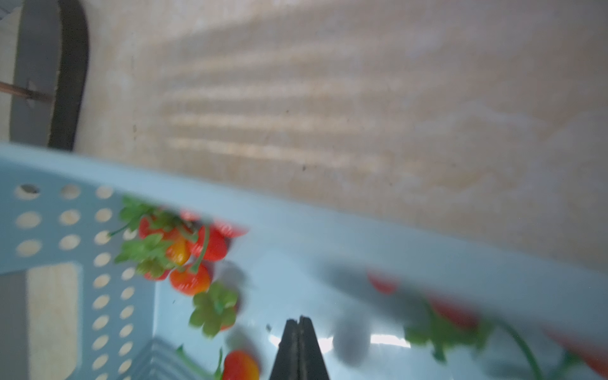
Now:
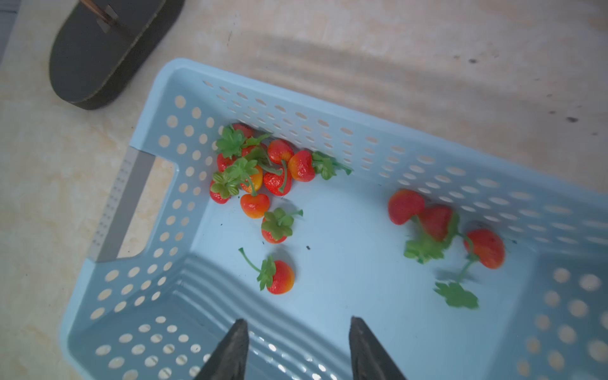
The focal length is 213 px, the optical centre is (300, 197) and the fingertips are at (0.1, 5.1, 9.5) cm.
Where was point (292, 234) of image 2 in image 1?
[244, 312]
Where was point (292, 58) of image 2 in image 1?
[197, 60]
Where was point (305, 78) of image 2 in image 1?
[217, 83]
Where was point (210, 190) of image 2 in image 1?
[139, 270]
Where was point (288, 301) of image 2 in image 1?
out of view
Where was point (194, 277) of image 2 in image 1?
[165, 366]
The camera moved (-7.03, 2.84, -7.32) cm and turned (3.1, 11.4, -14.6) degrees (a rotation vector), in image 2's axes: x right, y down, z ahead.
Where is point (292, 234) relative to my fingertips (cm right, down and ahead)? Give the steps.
Match in image 1: (244, 312)
Lens distortion: small
Corrected for the turn = (244, 312) rotated by (-3.1, -11.4, 14.6) degrees = (160, 313)
Parallax in x = 160 − 292 = -132 px
Pixels from centre = 160 − 300 = -140 px
Depth = (focal length × move right − pixels from centre × move ahead) ÷ parallax = (213 × (-7.03) − (-140) × (-7.32)) ÷ (-132) = (-1497.39 − 1024.8) ÷ (-132) = -2522.19 ÷ (-132) = 19.1 cm
Right of the camera ≈ -0.7 cm
Down from the camera ≈ 3.1 cm
From the fingertips = (right, down, depth) − fingertips = (-0.7, 3.1, 19.1) − (0.1, 5.1, 9.5) = (-0.8, -2.0, 9.6) cm
If I closed now, would that point be between the fingertips? no
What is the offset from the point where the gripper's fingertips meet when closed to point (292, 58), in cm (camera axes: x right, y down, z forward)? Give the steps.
Match in image 1: (197, 60)
Lens distortion: small
Corrected for the turn = (197, 60) rotated by (-3.1, -11.4, 14.6) degrees = (186, 34)
Parallax in x = 186 − 292 = -106 px
Pixels from centre = 186 − 300 = -114 px
Depth = (focal length × move right − pixels from centre × move ahead) ÷ parallax = (213 × (-7.03) − (-114) × (-7.32)) ÷ (-106) = (-1497.39 − 834.48) ÷ (-106) = -2331.87 ÷ (-106) = 22.0 cm
Right of the camera ≈ -0.8 cm
Down from the camera ≈ -13.4 cm
From the fingertips = (right, down, depth) − fingertips = (-0.8, -13.4, 22.0) − (0.1, 5.1, 9.5) = (-0.9, -18.5, 12.5) cm
If I closed now, would that point be between the fingertips? no
